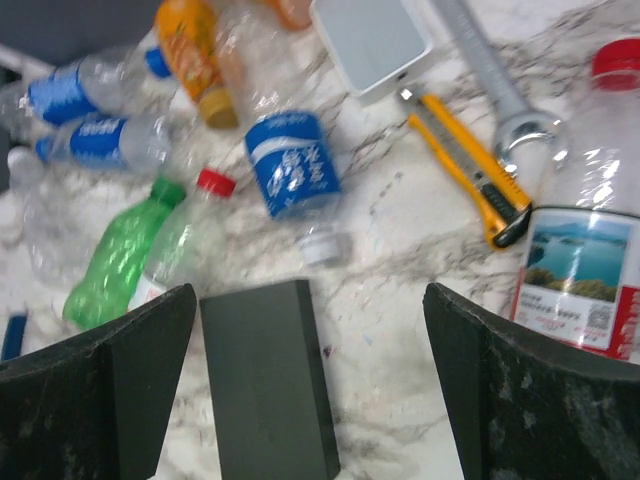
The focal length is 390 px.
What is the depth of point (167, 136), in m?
0.359
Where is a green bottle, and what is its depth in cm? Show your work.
Position in the image: (98, 299)
Endpoints: (84, 328), (166, 180)
Size in the image = sqrt((166 - 84)^2 + (328 - 180)^2) = 169 px
True size: about 15.4 cm
Depth = focal length * true size / size in the image = 390 * 15.4 / 169 = 35.5 cm
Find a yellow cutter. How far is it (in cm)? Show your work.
Position in the image: (503, 204)
Endpoints: (424, 95), (519, 237)
Size in the image = sqrt((519 - 424)^2 + (237 - 95)^2) = 171 px
True size: about 12.5 cm
Depth = focal length * true size / size in the image = 390 * 12.5 / 171 = 28.5 cm
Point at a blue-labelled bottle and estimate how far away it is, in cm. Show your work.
Position in the image: (290, 155)
Endpoints: (246, 144), (318, 121)
Size in the image = sqrt((318 - 246)^2 + (144 - 121)^2) = 76 px
True size: about 5.9 cm
Depth = focal length * true size / size in the image = 390 * 5.9 / 76 = 30.3 cm
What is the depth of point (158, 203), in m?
0.376
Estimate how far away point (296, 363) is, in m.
0.308
